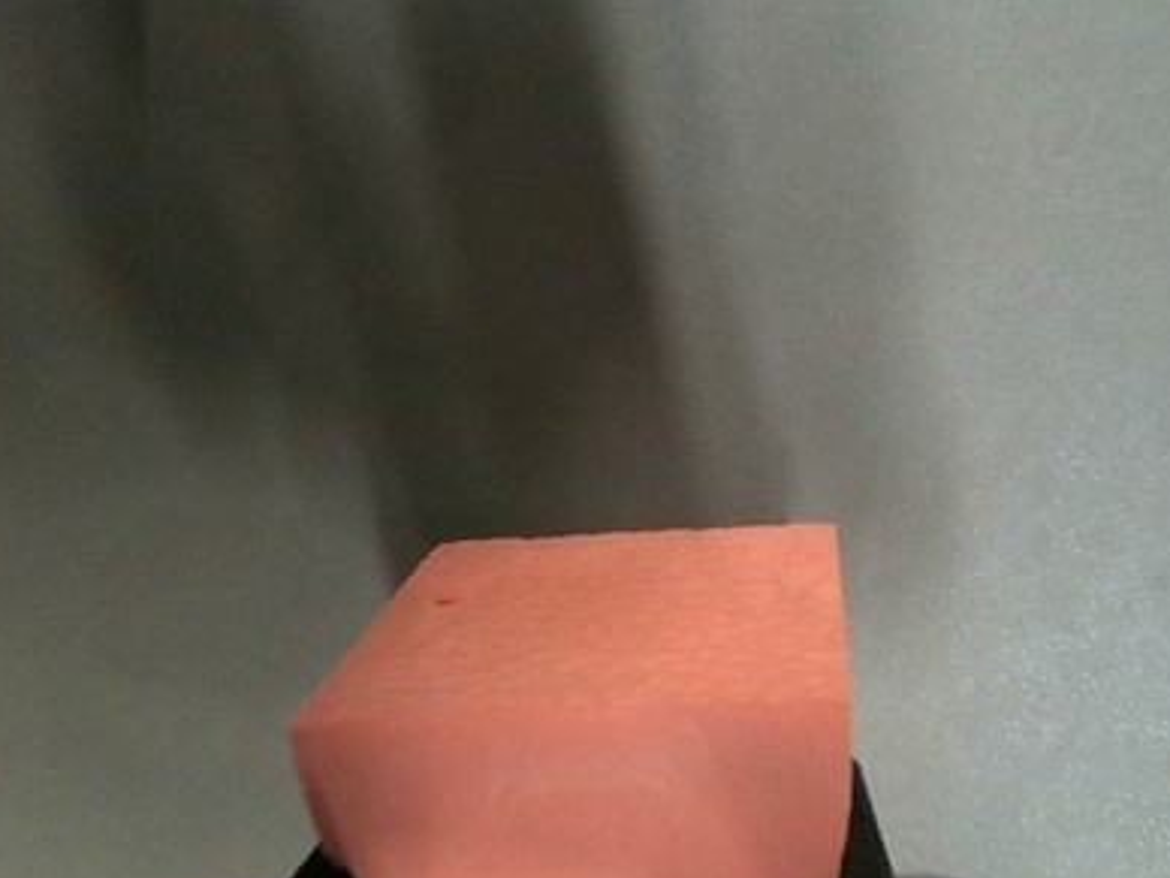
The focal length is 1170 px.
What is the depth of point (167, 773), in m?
0.22
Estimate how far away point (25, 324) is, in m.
0.22
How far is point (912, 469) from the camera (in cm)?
20.0
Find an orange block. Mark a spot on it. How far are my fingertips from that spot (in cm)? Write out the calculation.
Where the fingertips would meet: at (614, 813), depth ≈ 16.4 cm
Orange block: at (574, 767), depth ≈ 11.5 cm
Ahead = object depth − fingertip depth = 11.5 − 16.4 = -4.9 cm
Right of the fingertips ≈ -0.1 cm
Down from the fingertips ≈ -2.2 cm
Total distance = √(ahead² + right² + down²) = √((-4.9)² + (-0.1)² + (-2.2)²) = 5.4 cm
